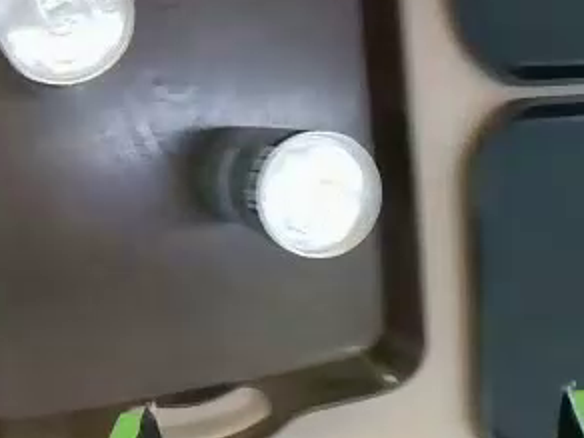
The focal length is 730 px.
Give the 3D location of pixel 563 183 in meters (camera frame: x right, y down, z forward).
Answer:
(0.190, -0.025, 0.485)

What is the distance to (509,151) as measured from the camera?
46.6 centimetres

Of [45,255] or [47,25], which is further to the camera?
[45,255]

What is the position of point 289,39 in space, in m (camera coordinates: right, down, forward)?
(-0.002, -0.102, 0.403)

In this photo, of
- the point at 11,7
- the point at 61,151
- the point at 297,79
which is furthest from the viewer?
the point at 297,79

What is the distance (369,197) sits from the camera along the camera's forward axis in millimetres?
299

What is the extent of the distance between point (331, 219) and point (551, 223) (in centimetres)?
25.3

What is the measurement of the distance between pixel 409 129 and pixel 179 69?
13.6 cm

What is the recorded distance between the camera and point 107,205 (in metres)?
0.381

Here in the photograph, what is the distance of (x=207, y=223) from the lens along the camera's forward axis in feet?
1.312

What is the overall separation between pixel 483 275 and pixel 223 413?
19.1 cm

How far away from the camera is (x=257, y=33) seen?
396 millimetres

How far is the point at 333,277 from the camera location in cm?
42.9

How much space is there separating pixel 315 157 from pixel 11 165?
0.567 ft

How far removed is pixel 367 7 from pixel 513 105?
12.5 cm

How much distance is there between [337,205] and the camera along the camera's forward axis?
0.963 feet

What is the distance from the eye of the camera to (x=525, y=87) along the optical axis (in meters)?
0.465

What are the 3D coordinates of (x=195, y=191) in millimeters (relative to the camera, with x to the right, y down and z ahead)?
(-53, -15, 396)

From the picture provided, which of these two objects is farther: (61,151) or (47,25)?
(61,151)

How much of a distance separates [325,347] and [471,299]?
108 mm

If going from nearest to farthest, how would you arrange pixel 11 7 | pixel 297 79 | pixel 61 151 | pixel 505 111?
1. pixel 11 7
2. pixel 61 151
3. pixel 297 79
4. pixel 505 111

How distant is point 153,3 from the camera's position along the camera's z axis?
0.375 meters
